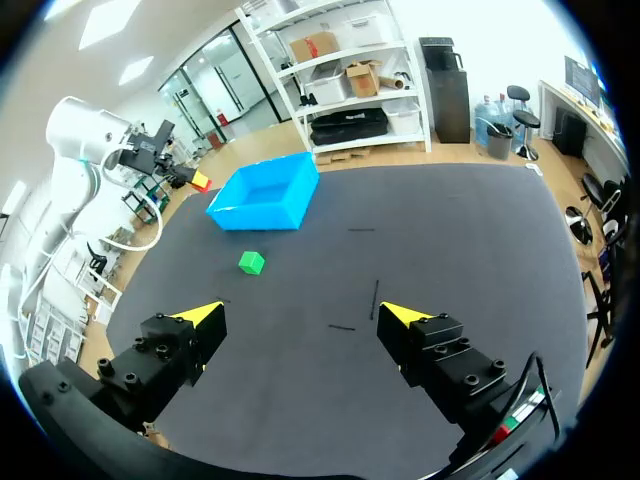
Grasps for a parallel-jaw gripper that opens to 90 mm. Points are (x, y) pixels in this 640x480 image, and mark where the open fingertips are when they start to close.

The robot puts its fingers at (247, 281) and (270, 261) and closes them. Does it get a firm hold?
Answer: No

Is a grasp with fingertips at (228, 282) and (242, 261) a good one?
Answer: No

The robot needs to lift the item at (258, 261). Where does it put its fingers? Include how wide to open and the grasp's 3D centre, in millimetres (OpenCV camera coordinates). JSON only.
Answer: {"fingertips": [[243, 275], [266, 256]], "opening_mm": 56, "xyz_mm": [-98, 60, 373]}

